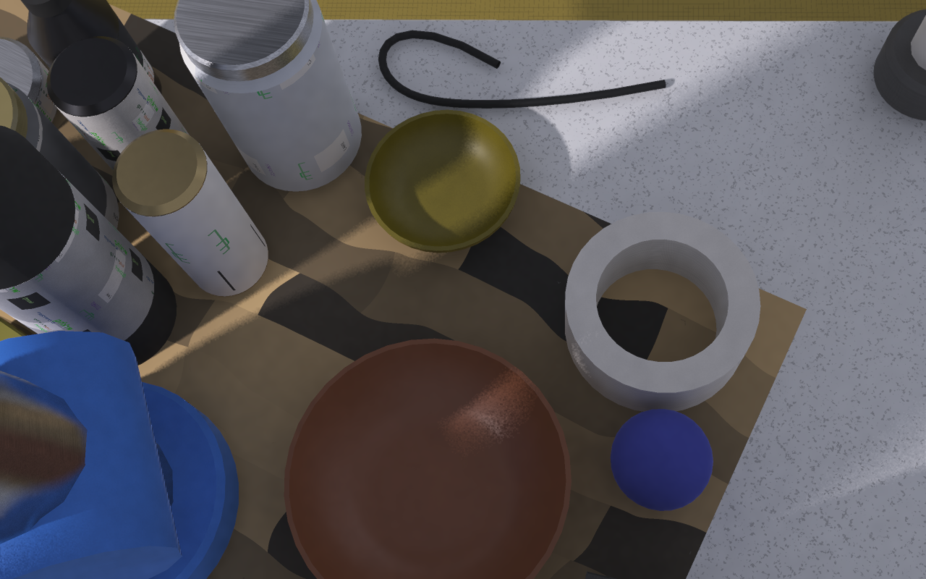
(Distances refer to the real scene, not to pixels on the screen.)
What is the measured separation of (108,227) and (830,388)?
0.43 meters

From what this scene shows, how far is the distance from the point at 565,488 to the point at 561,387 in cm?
7.8

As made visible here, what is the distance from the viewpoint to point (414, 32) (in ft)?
2.36

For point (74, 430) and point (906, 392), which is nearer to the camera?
point (74, 430)

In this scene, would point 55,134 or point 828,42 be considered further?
point 828,42

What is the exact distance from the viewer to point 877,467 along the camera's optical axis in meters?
0.59

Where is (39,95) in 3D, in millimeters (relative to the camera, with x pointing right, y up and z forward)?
(-293, 134, 700)

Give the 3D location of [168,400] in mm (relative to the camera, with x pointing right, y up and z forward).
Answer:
(-176, -67, 607)

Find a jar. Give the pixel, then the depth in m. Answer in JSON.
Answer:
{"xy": [273, 86], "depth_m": 0.566}

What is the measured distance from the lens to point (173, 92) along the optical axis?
2.383 ft

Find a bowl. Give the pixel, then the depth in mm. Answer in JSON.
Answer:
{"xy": [427, 468], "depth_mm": 610}

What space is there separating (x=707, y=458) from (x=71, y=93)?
41.0 cm

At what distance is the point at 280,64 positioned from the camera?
0.56m

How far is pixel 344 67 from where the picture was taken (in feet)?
2.37

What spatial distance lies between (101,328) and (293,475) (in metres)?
0.14

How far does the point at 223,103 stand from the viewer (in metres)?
0.58

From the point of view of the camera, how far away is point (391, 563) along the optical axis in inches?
23.19

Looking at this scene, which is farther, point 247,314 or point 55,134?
point 247,314

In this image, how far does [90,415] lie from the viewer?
1.648ft
